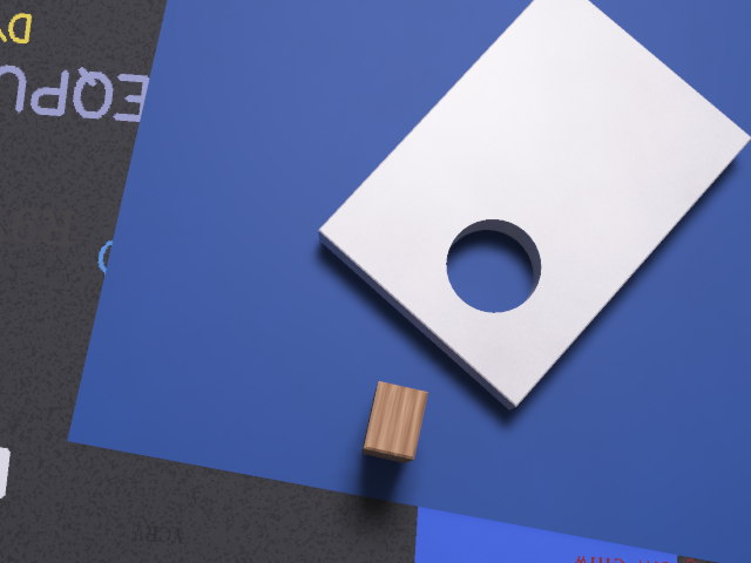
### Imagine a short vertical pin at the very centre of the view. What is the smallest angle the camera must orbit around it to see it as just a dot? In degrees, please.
10

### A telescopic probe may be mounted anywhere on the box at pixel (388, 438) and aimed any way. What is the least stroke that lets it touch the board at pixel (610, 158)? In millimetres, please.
19

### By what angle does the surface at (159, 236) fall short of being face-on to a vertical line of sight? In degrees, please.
0

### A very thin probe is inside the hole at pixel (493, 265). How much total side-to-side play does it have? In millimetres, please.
32

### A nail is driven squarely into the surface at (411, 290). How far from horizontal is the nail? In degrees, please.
90

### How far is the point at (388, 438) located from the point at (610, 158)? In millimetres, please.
127

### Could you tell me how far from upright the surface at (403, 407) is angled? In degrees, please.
90

